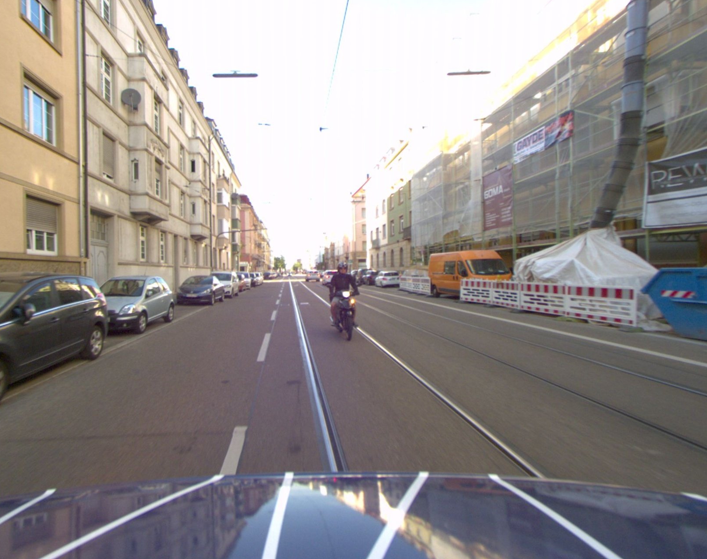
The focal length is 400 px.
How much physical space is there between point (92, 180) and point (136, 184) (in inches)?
142

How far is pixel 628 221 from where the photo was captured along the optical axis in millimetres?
16450

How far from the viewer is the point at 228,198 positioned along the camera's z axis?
4318 centimetres

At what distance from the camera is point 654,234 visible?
1326cm

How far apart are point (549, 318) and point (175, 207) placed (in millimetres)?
21647

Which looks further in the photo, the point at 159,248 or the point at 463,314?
the point at 159,248

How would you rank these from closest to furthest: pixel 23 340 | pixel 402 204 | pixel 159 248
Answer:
1. pixel 23 340
2. pixel 159 248
3. pixel 402 204

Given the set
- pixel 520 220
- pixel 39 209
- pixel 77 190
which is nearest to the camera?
pixel 39 209

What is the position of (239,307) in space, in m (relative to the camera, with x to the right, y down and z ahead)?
(-5.31, 1.30, 17.67)

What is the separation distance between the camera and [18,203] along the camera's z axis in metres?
9.53

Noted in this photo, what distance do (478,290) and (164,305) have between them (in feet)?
41.8

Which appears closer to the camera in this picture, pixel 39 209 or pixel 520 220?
pixel 39 209

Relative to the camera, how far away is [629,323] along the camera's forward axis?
10.8m

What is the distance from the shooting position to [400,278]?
3130 centimetres

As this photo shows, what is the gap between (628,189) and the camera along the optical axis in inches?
645

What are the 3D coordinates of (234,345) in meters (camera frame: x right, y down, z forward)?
(-2.77, 1.51, 8.79)

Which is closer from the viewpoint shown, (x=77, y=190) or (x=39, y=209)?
(x=39, y=209)

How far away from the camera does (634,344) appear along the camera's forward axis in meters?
9.43

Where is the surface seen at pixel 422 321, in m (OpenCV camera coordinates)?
(1.96, 1.26, 12.72)

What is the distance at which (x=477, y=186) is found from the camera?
24944 mm

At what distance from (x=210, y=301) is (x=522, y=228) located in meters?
14.7

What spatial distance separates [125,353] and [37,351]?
10.1 ft

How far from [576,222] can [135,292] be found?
624 inches
